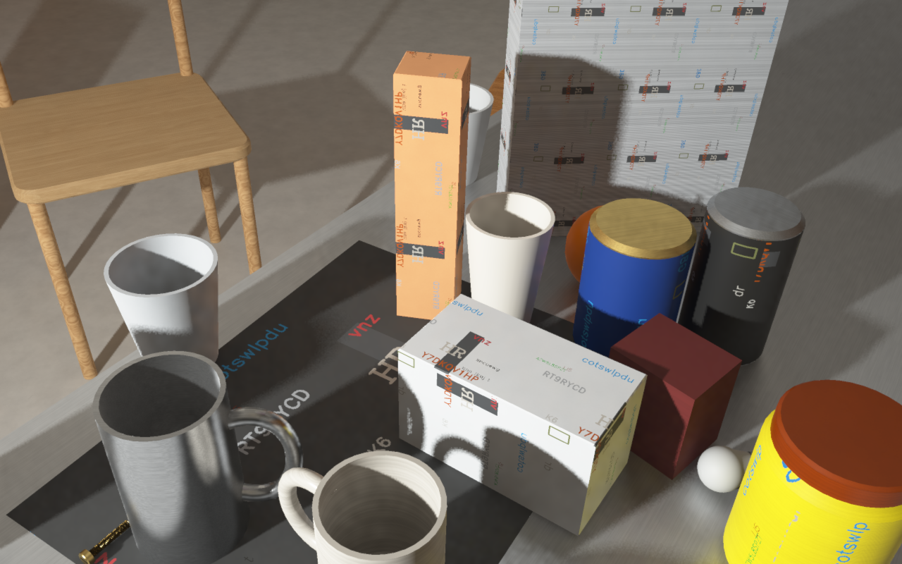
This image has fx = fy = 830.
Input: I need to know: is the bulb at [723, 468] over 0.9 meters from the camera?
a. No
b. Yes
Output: a.
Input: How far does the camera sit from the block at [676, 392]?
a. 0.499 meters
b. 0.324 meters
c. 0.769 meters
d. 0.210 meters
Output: a.
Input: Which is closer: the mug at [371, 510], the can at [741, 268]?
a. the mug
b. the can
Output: a.
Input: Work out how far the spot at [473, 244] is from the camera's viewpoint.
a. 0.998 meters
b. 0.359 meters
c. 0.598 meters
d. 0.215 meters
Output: c.
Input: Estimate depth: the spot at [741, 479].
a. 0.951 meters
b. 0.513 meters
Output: b.
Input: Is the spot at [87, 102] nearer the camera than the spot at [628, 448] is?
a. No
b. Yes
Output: a.
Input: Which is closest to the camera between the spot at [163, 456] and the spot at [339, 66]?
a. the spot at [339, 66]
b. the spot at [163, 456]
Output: b.
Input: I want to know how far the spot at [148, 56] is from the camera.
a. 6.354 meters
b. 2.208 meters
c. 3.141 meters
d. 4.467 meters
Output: c.
